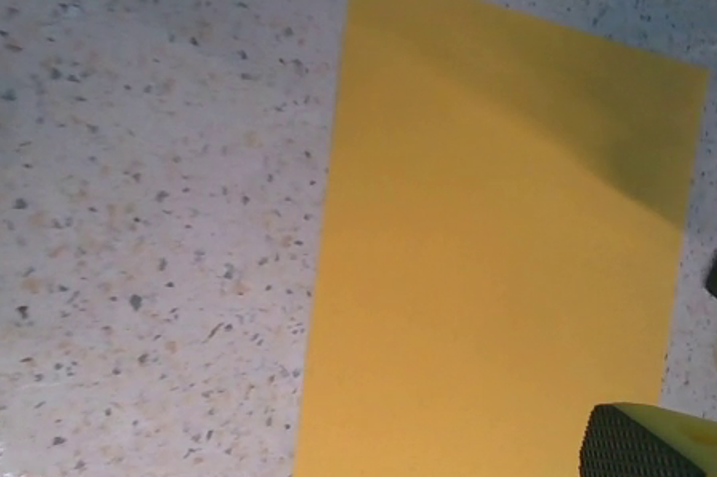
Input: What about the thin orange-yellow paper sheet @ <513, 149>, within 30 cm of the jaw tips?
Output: Yes.
